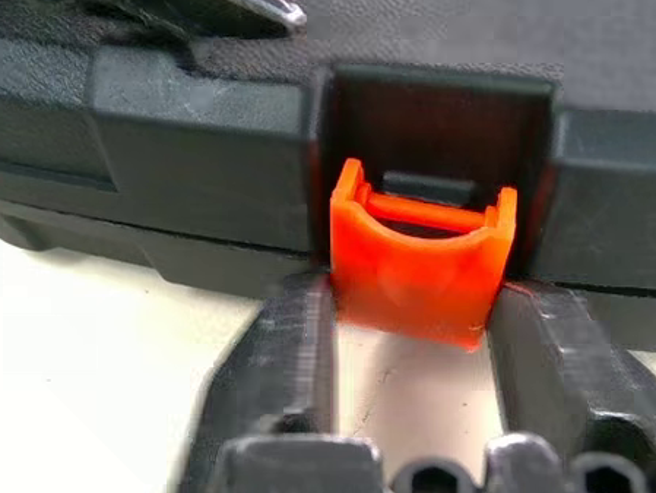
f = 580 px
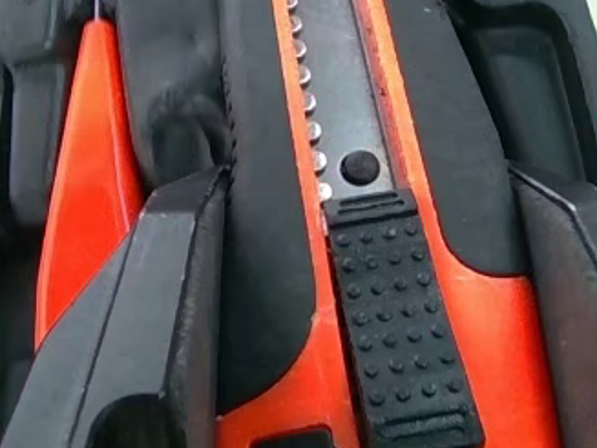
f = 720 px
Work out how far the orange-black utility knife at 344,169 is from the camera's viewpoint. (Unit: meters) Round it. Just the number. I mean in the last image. 0.10
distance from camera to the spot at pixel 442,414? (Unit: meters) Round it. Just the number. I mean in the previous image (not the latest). 0.12
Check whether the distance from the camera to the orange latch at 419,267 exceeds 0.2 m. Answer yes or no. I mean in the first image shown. no
